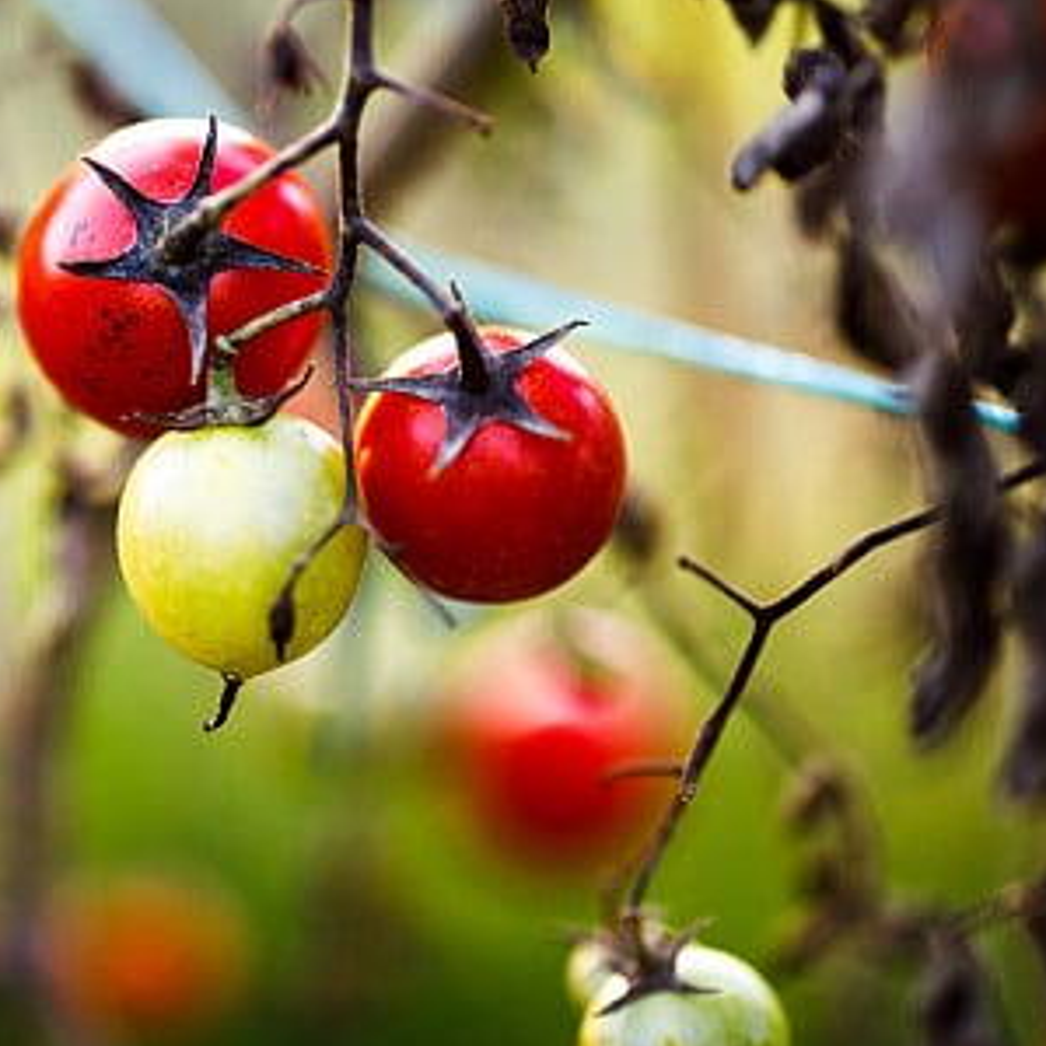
The longest visible dimension of the withered leaf seen at [956, 557] is 1 inch.
The distance from the camera to the withered leaf seen at [956, 557] comes out to 10 inches.
The small green tomato seen at [239, 540] sits 11 inches from the camera.
